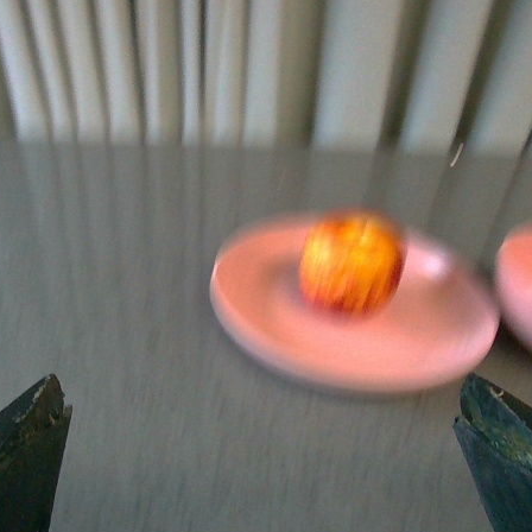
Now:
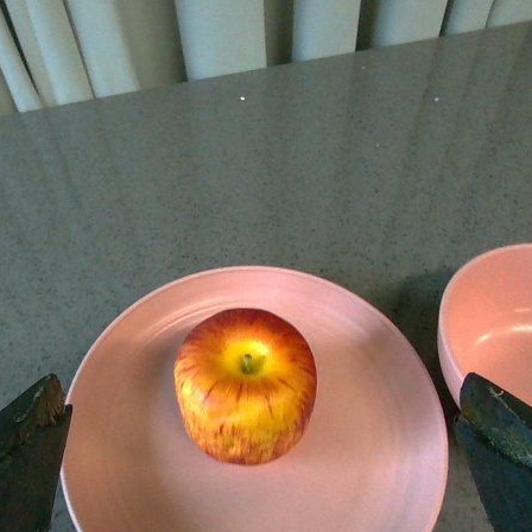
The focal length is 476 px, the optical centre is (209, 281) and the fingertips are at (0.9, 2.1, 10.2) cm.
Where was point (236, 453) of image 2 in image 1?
[340, 292]
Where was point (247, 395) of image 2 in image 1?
[356, 249]
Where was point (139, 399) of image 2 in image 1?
[263, 288]
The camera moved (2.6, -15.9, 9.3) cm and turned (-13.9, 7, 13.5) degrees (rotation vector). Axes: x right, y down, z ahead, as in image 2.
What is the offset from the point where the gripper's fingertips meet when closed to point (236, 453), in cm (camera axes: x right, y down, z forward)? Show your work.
In image 1: (340, 292)
Lens distortion: small
Corrected for the turn = (340, 292) rotated by (13.9, -7, -13.5) degrees = (268, 152)
Disparity in y = 152 - 453 = -301 px
Pixels from centre = 152 - 281 = -129 px
Depth = (focal length · move down - pixels from centre · move ahead) / disparity = (476 · (-15.9) - (-129) · 9.3) / (-301) = (-7568.4 - (-1199.7)) / (-301) = -6368.7 / (-301) = 21.2 cm
Right of the camera = (x - centre x) · depth / focal length = (236 - 209) · 21.2 / 476 = 1.2 cm
Down from the camera = (y - centre y) · depth / focal length = (453 - 281) · 21.2 / 476 = 7.7 cm
From the fingertips = (right, down, depth) - fingertips = (1.2, 7.7, 21.2) - (0.9, 2.1, 10.2) = (0.3, 5.6, 11.0) cm
Between the fingers? no
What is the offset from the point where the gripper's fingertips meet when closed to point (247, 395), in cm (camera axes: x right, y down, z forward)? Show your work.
In image 1: (356, 249)
Lens distortion: small
Corrected for the turn = (356, 249) rotated by (13.9, -7, -13.5) degrees = (275, 104)
Disparity in y = 104 - 395 = -291 px
Pixels from centre = 104 - 281 = -177 px
Depth = (focal length · move down - pixels from centre · move ahead) / disparity = (476 · (-15.9) - (-177) · 9.3) / (-291) = (-7568.4 - (-1646.1)) / (-291) = -5922.3 / (-291) = 20.4 cm
Right of the camera = (x - centre x) · depth / focal length = (247 - 209) · 20.4 / 476 = 1.6 cm
Down from the camera = (y - centre y) · depth / focal length = (395 - 281) · 20.4 / 476 = 4.9 cm
From the fingertips = (right, down, depth) - fingertips = (1.6, 4.9, 20.4) - (0.9, 2.1, 10.2) = (0.7, 2.8, 10.2) cm
Between the fingers? no
